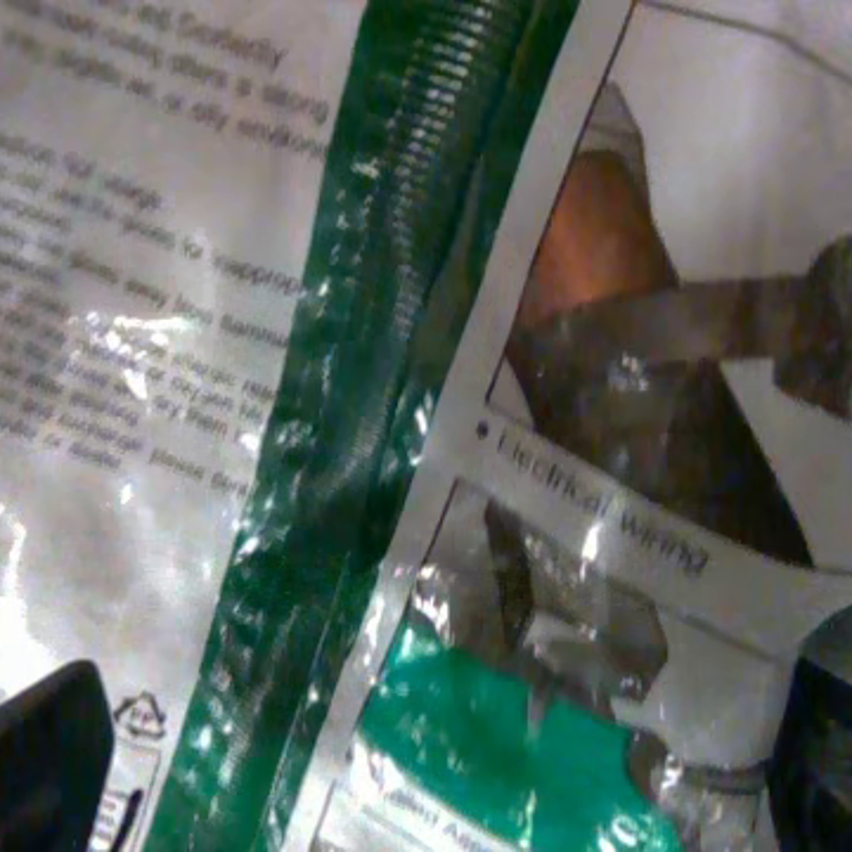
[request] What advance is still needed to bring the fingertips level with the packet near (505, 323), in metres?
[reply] 0.006
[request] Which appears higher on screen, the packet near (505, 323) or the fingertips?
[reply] the packet near (505, 323)
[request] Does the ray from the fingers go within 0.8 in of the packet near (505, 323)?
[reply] no
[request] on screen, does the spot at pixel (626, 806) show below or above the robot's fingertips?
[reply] below
